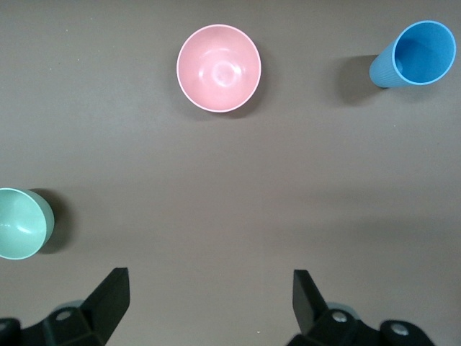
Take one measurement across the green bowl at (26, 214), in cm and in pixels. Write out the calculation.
True size ≈ 12.7 cm
Opposite edges: (27, 190), (27, 257)
Size in pixels = 257 - 190 = 67 px
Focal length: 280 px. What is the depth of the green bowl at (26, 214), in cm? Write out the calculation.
Depth = focal length · true size / size in pixels = 280 · 12.7 / 67 = 53.1 cm
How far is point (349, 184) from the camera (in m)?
0.507
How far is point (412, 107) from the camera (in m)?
0.482
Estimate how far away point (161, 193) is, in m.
0.533
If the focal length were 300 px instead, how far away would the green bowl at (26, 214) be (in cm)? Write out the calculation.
Depth = focal length · true size / size in pixels = 300 · 12.7 / 67 = 56.9 cm
